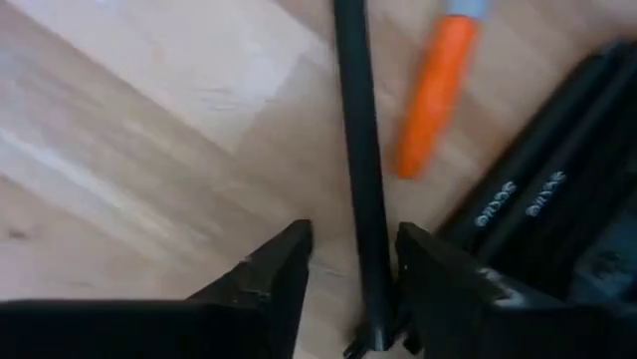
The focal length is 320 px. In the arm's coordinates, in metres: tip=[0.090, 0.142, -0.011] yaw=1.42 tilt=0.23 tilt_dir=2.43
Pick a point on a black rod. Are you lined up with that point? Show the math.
Black rod: at (359, 171)
Spot straight below the gripper: (352, 236)
Error right in the image ~ 0.001 m
Error up in the image ~ 0.022 m
Image right, in the arm's axes = (cos(yaw), sin(yaw)) = (cos(1.42), sin(1.42)) = (0.150, 0.989)
Image up, in the arm's axes = (-sin(yaw), cos(yaw)) = (-0.989, 0.150)
Move = error right * image right + error up * image up = 0.001 * (0.150, 0.989) + 0.022 * (-0.989, 0.150) = (-0.022, 0.004) m
Goal = tip + move = (0.090, 0.142) + (-0.022, 0.004) = (0.068, 0.146) m
Length of the move = sqrt((-0.022)**2 + 0.004**2) = 0.022 m
Lined up (within 0.02 m)? 0.022 >= 0.02, so no
